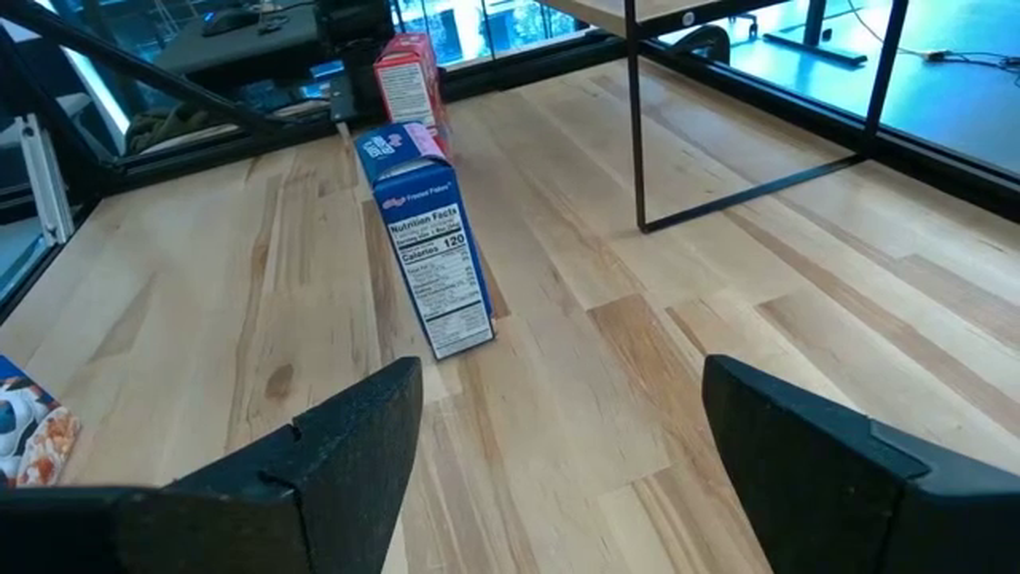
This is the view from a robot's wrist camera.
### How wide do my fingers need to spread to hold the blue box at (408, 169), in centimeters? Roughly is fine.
4 cm

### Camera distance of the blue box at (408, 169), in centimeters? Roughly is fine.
Roughly 25 cm from the viewpoint.

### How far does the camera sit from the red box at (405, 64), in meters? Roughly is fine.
0.43 m or so.

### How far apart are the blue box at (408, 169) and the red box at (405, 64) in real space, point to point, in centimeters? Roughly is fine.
About 23 cm.

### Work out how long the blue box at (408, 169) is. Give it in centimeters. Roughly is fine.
13 cm or so.

